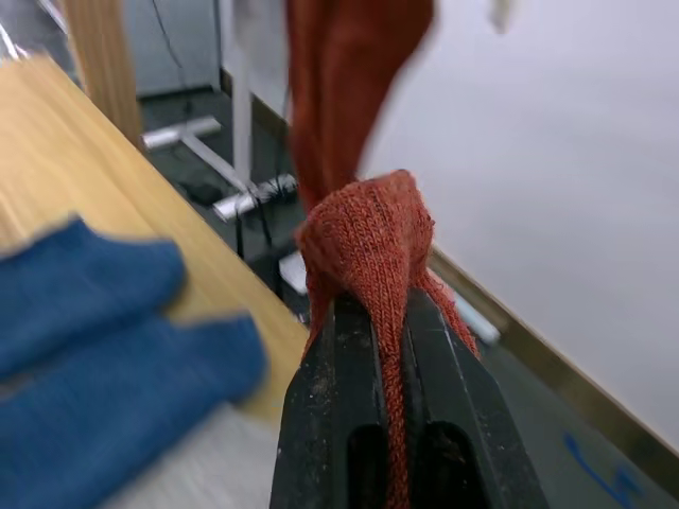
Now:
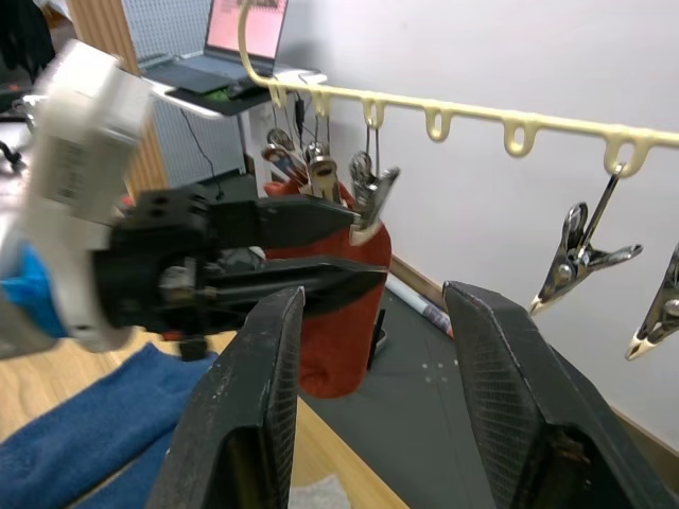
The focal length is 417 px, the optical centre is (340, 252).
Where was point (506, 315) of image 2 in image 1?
on the gripper
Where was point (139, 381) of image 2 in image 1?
[58, 265]
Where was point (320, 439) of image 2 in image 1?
hidden
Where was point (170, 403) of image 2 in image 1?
[100, 297]
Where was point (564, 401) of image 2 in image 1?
on the gripper
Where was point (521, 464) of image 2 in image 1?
on the gripper
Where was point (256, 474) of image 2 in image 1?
on the gripper
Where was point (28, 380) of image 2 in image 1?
out of view
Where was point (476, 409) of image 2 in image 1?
on the gripper
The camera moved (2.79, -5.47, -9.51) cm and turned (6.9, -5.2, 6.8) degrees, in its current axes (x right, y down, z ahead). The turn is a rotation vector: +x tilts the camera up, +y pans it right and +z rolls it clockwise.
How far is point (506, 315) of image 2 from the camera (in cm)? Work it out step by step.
In image 1: it moves with the camera, so can't triangulate
Estimated depth ≈ 7.7 cm
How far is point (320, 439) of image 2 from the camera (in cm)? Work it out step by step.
In image 1: hidden, so can't triangulate
Estimated depth ≈ 34.1 cm
